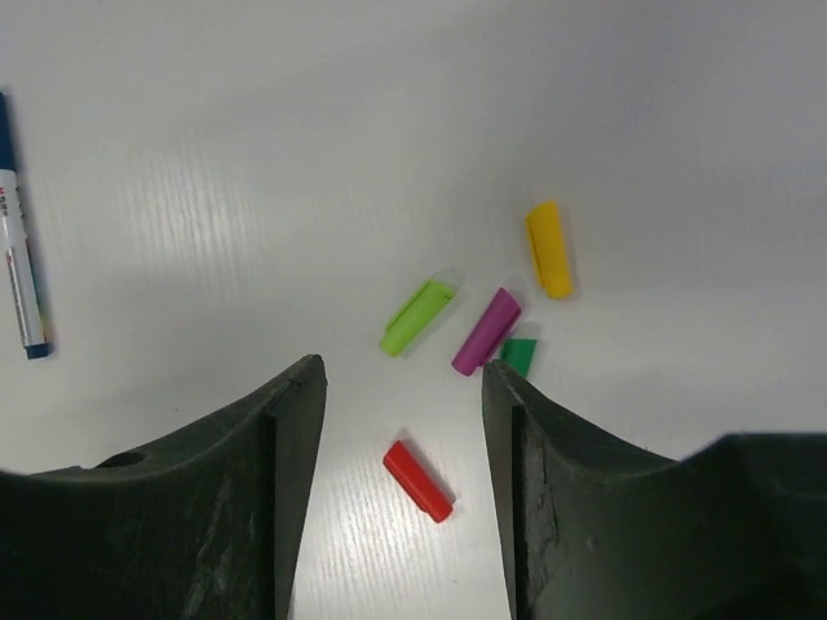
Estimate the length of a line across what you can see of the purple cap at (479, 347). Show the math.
Physical span ≈ 4.1 cm
Edge pixels: (462, 374), (512, 297)
Apparent span = sqrt((512 - 462)^2 + (374 - 297)^2) = 92 px
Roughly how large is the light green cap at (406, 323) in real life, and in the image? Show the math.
Physical span ≈ 4.1 cm
Edge pixels: (382, 349), (444, 284)
Apparent span = sqrt((444 - 382)^2 + (349 - 284)^2) = 90 px
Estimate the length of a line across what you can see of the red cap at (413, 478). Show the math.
Physical span ≈ 4.0 cm
Edge pixels: (390, 449), (445, 518)
Apparent span = sqrt((445 - 390)^2 + (518 - 449)^2) = 88 px
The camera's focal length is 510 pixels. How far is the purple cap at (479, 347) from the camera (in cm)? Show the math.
Depth = focal length * physical span / apparent span = 510 * 4.1 / 92 = 22.7 cm
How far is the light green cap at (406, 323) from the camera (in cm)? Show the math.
Depth = focal length * physical span / apparent span = 510 * 4.1 / 90 = 23.2 cm
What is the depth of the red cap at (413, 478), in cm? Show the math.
Depth = focal length * physical span / apparent span = 510 * 4.0 / 88 = 23.2 cm
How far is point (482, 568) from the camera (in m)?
0.24
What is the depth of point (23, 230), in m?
0.26
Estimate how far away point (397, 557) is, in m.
0.24
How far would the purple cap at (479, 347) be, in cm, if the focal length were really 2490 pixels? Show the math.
Depth = focal length * physical span / apparent span = 2490 * 4.1 / 92 = 111.0 cm
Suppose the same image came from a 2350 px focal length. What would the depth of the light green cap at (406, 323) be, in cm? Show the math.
Depth = focal length * physical span / apparent span = 2350 * 4.1 / 90 = 107.1 cm
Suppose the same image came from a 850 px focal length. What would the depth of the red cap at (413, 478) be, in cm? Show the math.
Depth = focal length * physical span / apparent span = 850 * 4.0 / 88 = 38.6 cm
